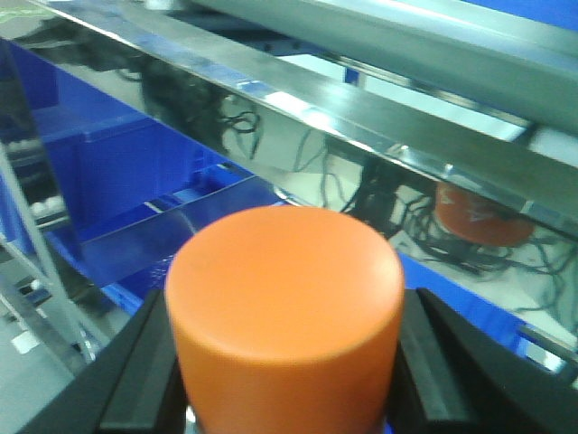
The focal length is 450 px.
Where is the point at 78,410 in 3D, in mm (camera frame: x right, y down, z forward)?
(-38, 37, 80)

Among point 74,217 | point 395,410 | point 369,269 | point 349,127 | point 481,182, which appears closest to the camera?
point 369,269

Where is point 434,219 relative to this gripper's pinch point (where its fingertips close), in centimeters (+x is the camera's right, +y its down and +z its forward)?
(5.4, -2.4, 5.0)

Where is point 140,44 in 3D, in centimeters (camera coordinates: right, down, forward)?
(-7.7, -8.1, 23.1)

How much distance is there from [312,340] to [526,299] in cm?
11.1

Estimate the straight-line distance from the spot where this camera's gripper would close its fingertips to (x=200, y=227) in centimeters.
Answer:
64.4

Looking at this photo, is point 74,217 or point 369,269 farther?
point 74,217

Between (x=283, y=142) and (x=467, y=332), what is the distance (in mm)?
119

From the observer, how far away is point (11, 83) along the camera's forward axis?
0.440 m

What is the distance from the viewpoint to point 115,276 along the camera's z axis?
0.649m

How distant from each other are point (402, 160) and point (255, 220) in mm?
84

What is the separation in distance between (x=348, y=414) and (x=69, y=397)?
0.171ft

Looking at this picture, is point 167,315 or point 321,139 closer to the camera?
point 167,315

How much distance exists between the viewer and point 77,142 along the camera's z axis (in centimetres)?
59.0

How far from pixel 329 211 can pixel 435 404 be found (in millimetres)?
48

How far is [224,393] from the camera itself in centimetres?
7.8

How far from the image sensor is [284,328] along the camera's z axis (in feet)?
0.266

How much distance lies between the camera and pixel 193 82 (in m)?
0.214

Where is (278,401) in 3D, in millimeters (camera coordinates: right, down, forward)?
(-2, 34, 77)

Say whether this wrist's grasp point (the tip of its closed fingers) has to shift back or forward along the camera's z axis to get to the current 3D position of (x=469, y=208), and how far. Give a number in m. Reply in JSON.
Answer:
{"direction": "forward", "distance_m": 0.038}

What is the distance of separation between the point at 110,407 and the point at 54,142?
557 mm

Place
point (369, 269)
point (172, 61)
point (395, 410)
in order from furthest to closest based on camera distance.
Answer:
point (172, 61), point (395, 410), point (369, 269)

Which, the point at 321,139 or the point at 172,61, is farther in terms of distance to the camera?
the point at 172,61

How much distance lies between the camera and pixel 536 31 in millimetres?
364

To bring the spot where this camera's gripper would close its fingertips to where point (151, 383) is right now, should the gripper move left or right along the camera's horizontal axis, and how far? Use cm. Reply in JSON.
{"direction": "left", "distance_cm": 2.9}

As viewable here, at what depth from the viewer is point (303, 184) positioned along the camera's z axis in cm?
21.1

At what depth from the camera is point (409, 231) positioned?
184 millimetres
